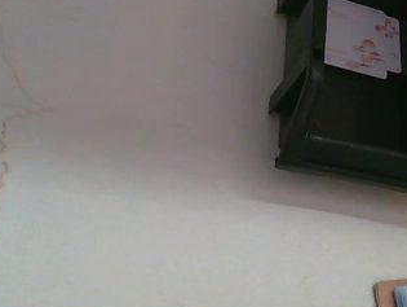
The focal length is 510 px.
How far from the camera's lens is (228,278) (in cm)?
32.4

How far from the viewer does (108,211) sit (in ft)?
1.058

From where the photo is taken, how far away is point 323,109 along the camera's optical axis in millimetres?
382

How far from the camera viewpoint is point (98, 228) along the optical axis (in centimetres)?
31.7

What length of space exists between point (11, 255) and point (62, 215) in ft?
0.122

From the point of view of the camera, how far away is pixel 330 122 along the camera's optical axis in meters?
0.379

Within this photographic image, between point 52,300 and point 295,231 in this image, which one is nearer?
point 52,300

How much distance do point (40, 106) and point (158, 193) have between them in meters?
0.095

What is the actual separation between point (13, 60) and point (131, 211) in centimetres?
12.8

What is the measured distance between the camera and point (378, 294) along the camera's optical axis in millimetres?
340

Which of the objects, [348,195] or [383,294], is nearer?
[383,294]

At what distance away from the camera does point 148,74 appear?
36.3 centimetres

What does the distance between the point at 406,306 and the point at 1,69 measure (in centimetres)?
31.2

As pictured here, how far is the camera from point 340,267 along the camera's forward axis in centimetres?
34.3

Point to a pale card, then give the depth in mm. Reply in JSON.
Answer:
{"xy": [365, 36], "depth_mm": 411}

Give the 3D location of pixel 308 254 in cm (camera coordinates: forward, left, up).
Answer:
(34.1, -7.1, -6.9)

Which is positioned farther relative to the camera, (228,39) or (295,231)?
(228,39)

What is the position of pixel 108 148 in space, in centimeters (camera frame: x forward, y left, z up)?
(33.7, 6.1, 0.3)
